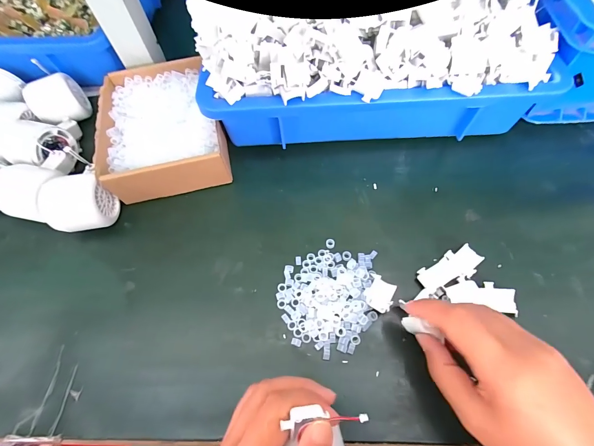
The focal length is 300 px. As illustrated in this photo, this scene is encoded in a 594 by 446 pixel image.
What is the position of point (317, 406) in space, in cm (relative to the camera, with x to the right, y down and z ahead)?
(1.2, 11.3, 18.4)

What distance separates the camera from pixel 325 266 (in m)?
0.304

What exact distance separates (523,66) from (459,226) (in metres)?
0.162

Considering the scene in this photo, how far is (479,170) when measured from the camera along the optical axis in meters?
0.352

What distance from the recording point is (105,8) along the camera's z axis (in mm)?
326

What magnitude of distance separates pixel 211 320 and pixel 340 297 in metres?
0.127

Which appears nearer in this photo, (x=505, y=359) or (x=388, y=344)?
(x=505, y=359)

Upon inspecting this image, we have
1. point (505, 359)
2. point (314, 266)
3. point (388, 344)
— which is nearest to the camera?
point (505, 359)

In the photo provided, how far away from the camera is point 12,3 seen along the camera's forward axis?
0.485m

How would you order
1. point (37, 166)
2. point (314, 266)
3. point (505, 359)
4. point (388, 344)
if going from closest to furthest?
point (505, 359) < point (388, 344) < point (314, 266) < point (37, 166)

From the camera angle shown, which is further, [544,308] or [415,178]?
[415,178]

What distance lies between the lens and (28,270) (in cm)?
32.9

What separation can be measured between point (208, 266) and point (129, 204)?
0.424 feet

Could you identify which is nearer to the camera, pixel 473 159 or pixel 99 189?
pixel 99 189

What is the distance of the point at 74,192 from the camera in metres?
0.326

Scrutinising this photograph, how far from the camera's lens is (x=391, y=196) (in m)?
0.340

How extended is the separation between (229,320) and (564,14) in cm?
44.0

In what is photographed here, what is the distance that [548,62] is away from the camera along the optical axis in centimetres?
28.6

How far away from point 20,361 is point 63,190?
6.57 inches

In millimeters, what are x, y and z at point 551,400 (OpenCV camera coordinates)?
(142, 99, 167)

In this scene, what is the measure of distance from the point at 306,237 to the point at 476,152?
0.769 ft

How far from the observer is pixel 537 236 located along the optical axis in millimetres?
310

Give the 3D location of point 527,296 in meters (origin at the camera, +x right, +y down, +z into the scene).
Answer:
(0.219, 0.069, 0.284)
